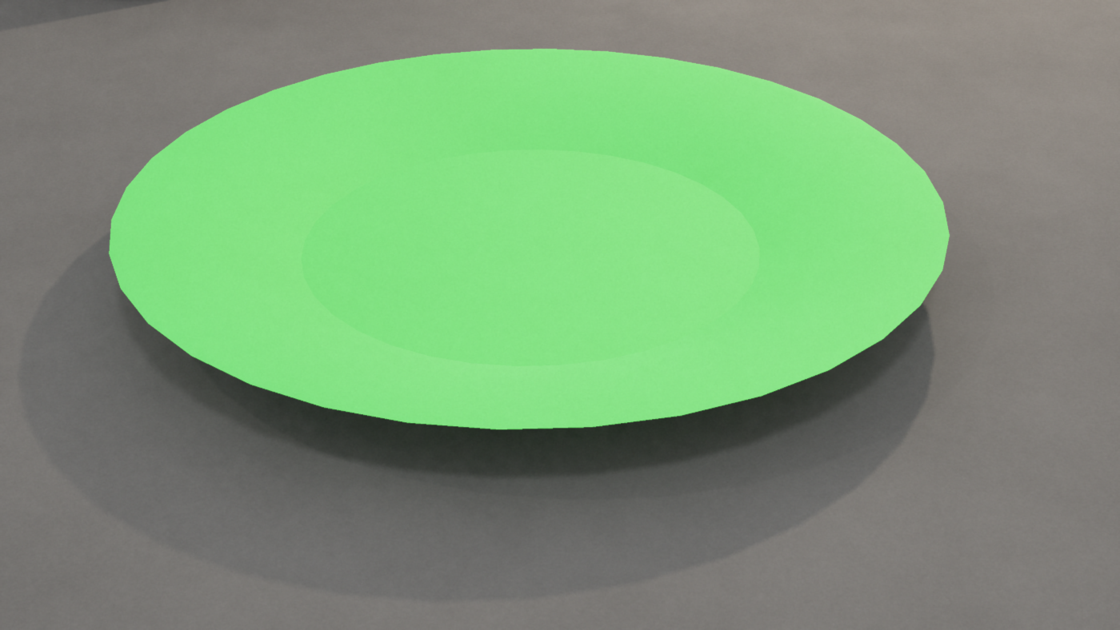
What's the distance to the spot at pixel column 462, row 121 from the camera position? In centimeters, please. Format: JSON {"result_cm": 39.6}
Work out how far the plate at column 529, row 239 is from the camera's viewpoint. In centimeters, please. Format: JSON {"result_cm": 34.9}
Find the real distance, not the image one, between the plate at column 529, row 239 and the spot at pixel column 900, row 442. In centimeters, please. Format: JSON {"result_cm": 10.4}
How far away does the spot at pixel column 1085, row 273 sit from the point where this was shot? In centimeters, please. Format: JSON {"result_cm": 34.3}
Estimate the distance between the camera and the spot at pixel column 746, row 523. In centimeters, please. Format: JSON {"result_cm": 26.5}
